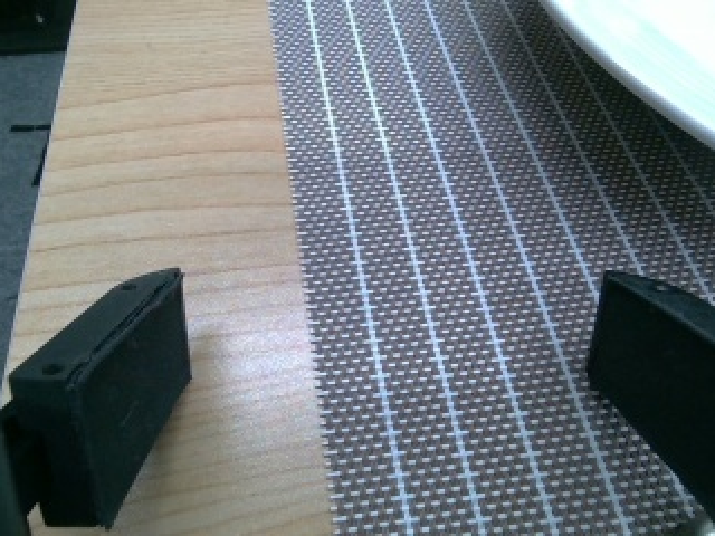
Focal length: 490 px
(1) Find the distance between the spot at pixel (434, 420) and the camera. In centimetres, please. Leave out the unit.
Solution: 9.6
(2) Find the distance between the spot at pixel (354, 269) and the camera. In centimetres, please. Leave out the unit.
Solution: 11.1
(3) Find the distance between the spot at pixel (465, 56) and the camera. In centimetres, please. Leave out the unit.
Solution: 14.7
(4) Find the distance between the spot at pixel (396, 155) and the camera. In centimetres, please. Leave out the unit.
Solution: 12.8
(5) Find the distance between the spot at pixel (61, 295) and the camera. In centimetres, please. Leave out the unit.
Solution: 10.6
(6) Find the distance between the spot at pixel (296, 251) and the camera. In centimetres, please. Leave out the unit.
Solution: 11.3
